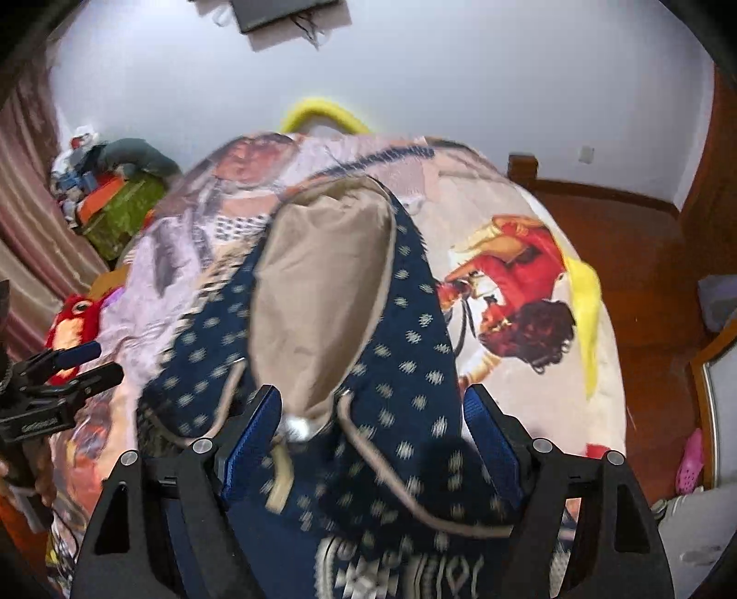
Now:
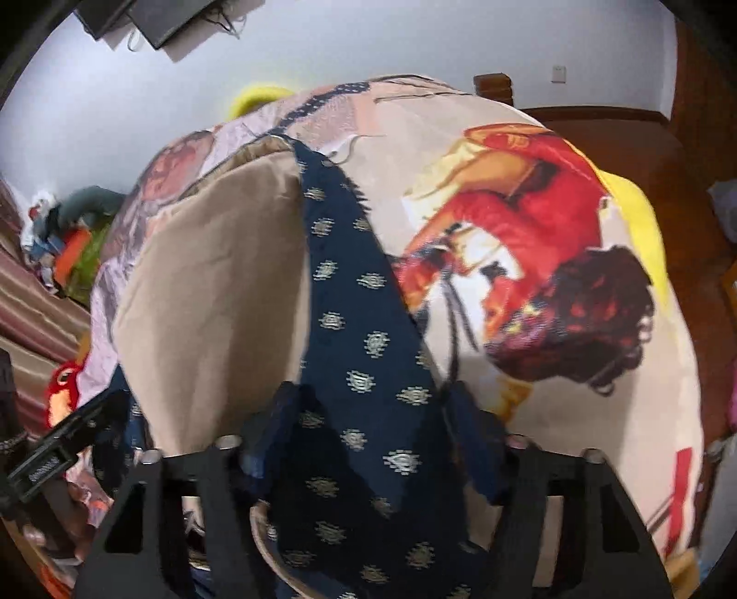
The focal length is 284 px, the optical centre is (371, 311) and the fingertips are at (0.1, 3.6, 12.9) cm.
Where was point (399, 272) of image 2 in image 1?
[439, 289]
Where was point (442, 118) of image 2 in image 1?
[481, 201]
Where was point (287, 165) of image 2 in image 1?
[382, 205]
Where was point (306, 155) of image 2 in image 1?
[396, 203]
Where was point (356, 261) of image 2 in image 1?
[419, 275]
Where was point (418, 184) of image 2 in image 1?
[459, 244]
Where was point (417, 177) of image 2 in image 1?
[459, 239]
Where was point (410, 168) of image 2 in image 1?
[456, 233]
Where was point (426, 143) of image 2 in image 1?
[468, 219]
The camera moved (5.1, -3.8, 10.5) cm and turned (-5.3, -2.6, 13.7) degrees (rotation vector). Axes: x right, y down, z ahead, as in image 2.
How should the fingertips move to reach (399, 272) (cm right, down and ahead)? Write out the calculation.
Match in image 1: (439, 289)
Lens distortion: too large to triangulate
Depth by eye ≈ 14.0 cm
Right of the camera = (x - centre x) × depth / focal length = (399 - 371) × 14.0 / 284 = 1.4 cm
Down from the camera = (y - centre y) × depth / focal length = (272 - 311) × 14.0 / 284 = -1.9 cm
From the fingertips = (right, down, depth) - fingertips = (1.4, -1.9, 14.0) - (0.1, 3.6, 12.9) = (1.3, -5.5, 1.1) cm
Between the fingers? no
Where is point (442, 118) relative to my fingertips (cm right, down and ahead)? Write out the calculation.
Match in image 1: (481, 201)
Lens distortion: significant, but it mostly cancels in the depth
Corrected for the turn = (481, 201) rotated by (5.3, 2.6, -13.7) degrees = (467, 141)
Parallax in x = 467 - 442 = 25 px
Pixels from centre = 467 - 371 = 96 px
Depth = (focal length × move right - pixels from centre × move ahead) / parallax = (284 × 5.1 - 96 × 10.5) / 25 = (1448.4 - 1008) / 25 = 440.4 / 25 = 17.6 cm
Right of the camera ≈ 5.5 cm
Down from the camera ≈ -14.8 cm
From the fingertips = (right, down, depth) - fingertips = (5.5, -14.8, 17.6) - (0.1, 3.6, 12.9) = (5.4, -18.4, 4.7) cm
Between the fingers? no
